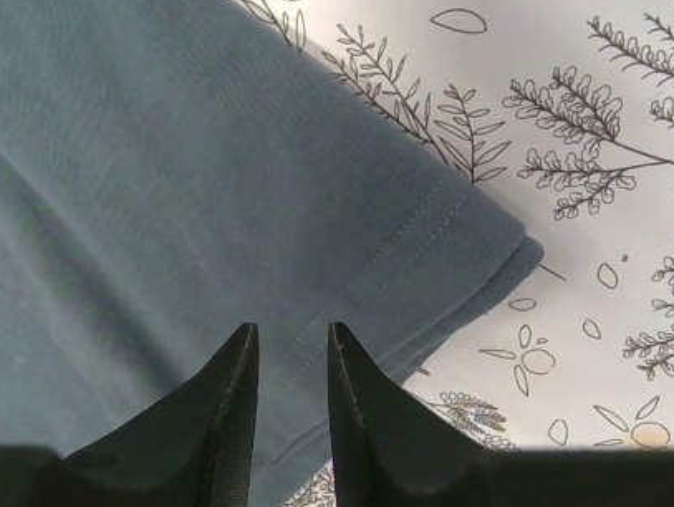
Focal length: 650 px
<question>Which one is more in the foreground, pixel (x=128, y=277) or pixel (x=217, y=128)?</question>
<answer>pixel (x=217, y=128)</answer>
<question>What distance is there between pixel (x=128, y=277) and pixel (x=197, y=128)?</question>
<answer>5.0 centimetres</answer>
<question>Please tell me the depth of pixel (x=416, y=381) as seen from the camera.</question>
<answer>18.2 centimetres</answer>
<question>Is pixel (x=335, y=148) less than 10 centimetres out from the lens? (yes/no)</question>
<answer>no</answer>
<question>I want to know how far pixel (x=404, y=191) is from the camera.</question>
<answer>15.5 centimetres</answer>
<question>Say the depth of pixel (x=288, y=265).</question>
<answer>17.0 centimetres</answer>
